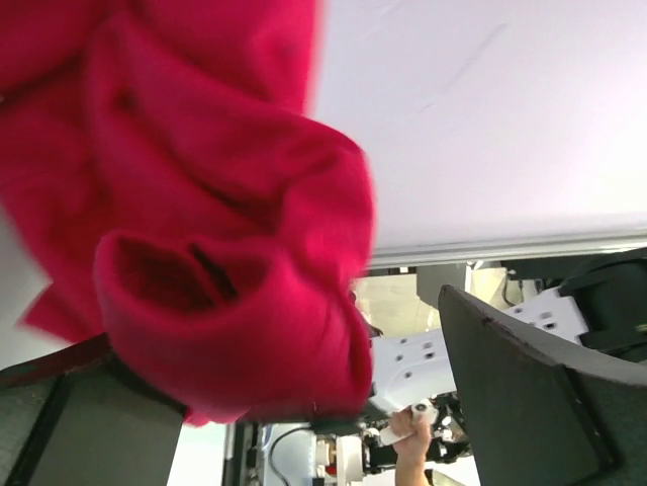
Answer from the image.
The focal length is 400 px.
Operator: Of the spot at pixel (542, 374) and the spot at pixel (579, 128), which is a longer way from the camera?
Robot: The spot at pixel (579, 128)
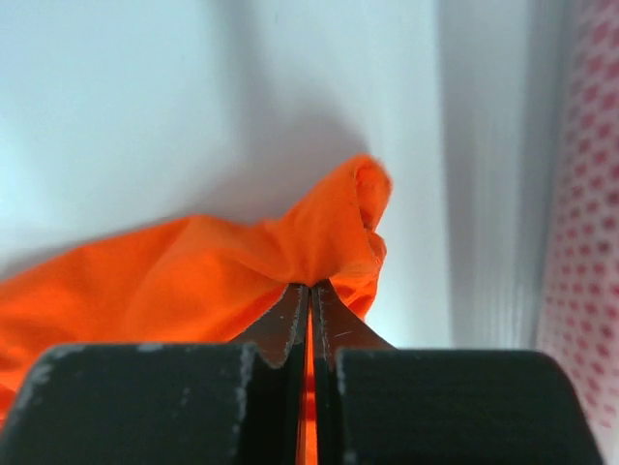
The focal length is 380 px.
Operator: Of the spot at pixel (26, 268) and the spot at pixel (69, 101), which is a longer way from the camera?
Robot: The spot at pixel (26, 268)
